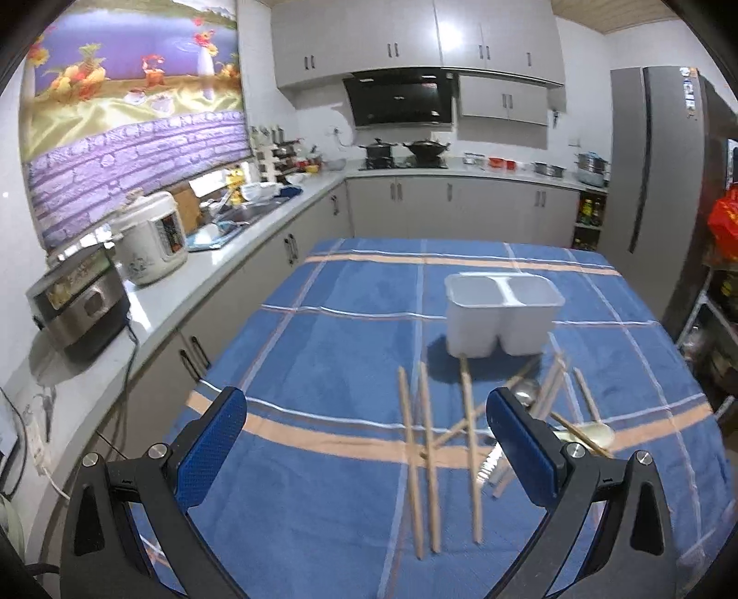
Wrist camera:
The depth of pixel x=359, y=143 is 2386 mm.
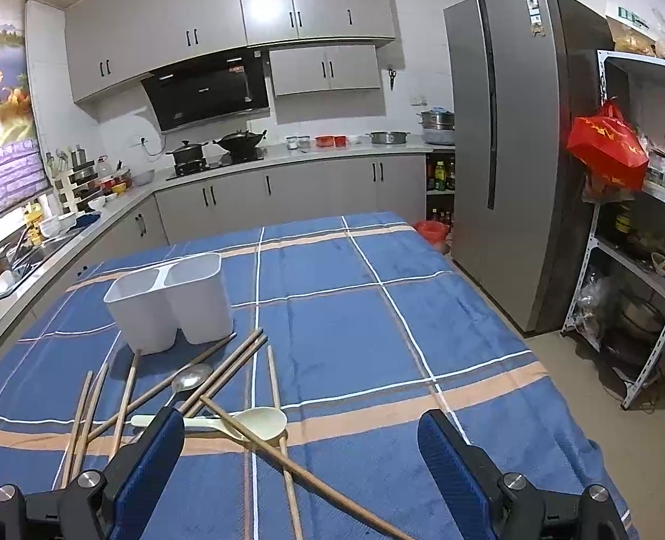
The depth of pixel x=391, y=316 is 419 mm.
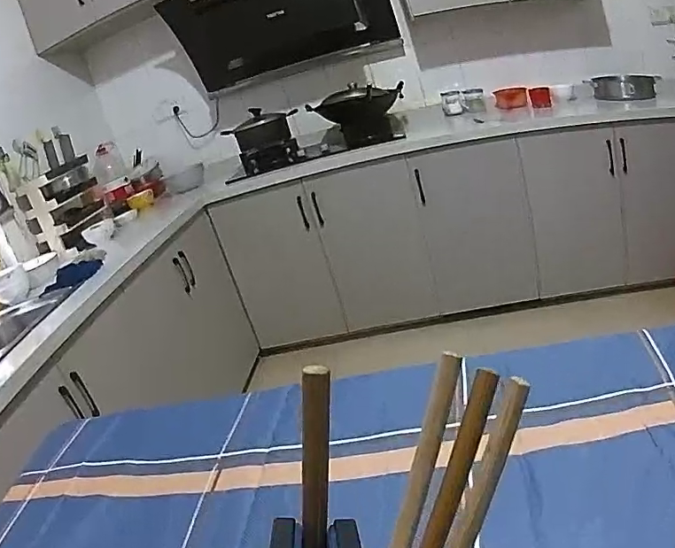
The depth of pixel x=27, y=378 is 958 mm.
